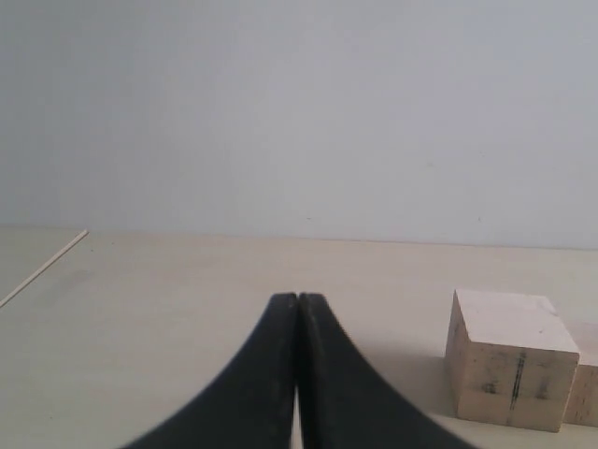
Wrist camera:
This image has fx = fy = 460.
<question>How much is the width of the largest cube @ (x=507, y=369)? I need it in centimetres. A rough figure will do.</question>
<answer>It's about 11 cm across.</answer>
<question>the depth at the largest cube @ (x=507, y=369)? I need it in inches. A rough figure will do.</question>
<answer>The depth is 14 in.</answer>
